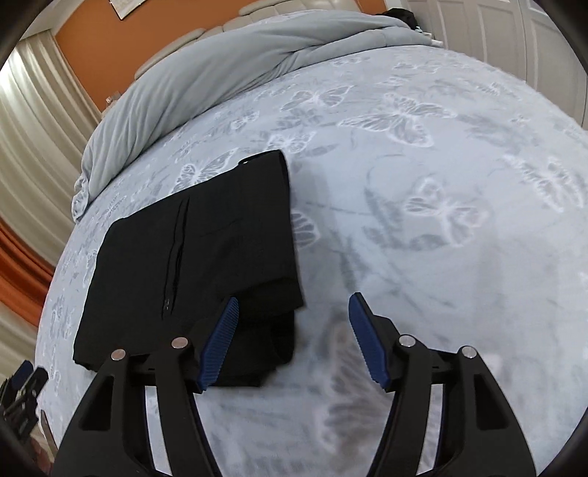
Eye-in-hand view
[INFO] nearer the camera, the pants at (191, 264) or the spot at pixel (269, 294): the spot at pixel (269, 294)
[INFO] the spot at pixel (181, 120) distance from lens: 0.630 m
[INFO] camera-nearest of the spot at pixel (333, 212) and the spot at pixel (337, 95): the spot at pixel (333, 212)
